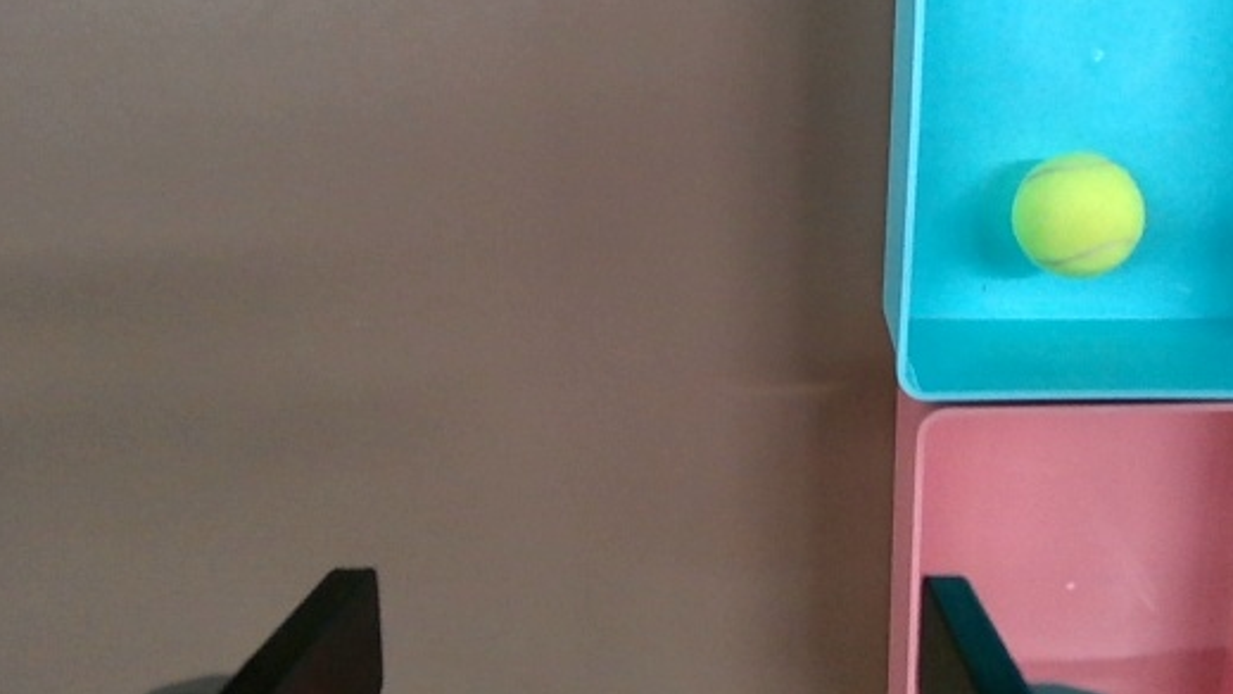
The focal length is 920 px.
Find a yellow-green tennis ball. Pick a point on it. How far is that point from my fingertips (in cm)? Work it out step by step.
Where the fingertips would meet: at (658, 595), depth ≈ 16.4 cm
Yellow-green tennis ball: at (1079, 207), depth ≈ 46.8 cm
Forward = object depth - fingertip depth = 46.8 - 16.4 = 30.4 cm
Right of the fingertips ≈ 19.5 cm
Down from the fingertips ≈ -8.7 cm
Straight-line distance = sqrt(forward^2 + right^2 + down^2) = sqrt(30.4^2 + 19.5^2 + (-8.7)^2) = 37.1 cm
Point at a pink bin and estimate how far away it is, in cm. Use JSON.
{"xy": [1170, 559], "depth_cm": 57.5}
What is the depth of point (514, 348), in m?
0.55
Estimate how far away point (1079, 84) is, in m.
0.51
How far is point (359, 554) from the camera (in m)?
0.58
